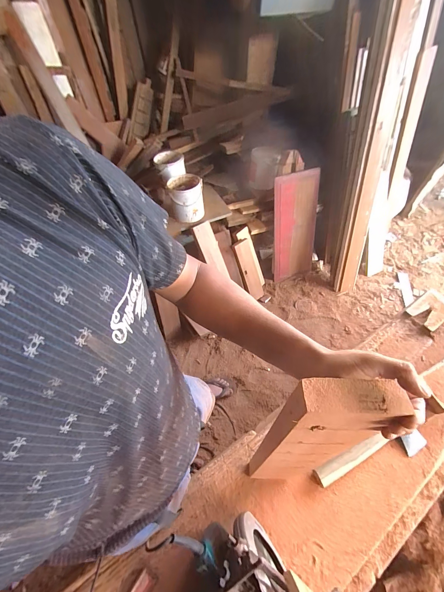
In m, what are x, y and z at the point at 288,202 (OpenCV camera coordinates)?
(0.412, -0.580, 1.600)

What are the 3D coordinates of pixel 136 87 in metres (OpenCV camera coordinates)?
(-0.605, -1.475, 1.821)

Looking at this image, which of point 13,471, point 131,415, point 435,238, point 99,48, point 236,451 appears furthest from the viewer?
point 435,238

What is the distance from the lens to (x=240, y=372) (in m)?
1.541

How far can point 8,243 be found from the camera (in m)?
0.170

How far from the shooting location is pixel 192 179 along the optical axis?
140.9 centimetres

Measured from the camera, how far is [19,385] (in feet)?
0.555

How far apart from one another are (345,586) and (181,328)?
1254mm

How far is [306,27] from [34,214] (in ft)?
5.447

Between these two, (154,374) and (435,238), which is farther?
(435,238)

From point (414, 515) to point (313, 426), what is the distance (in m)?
0.708

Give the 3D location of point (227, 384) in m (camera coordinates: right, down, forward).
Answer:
(0.032, 0.502, 1.455)

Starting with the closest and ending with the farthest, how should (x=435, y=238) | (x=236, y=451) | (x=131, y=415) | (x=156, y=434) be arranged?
(x=131, y=415), (x=156, y=434), (x=236, y=451), (x=435, y=238)

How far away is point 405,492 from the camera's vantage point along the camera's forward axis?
2.317 ft

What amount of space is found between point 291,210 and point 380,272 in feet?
3.041

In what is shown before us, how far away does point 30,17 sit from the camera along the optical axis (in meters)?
1.447

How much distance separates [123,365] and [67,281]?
90 mm

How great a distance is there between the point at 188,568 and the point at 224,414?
0.835m

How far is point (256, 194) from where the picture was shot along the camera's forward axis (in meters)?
1.717

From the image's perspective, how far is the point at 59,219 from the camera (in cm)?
19.9

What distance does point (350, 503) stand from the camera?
68.8 centimetres

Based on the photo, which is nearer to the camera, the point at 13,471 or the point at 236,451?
the point at 13,471

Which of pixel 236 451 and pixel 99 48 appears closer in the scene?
pixel 236 451
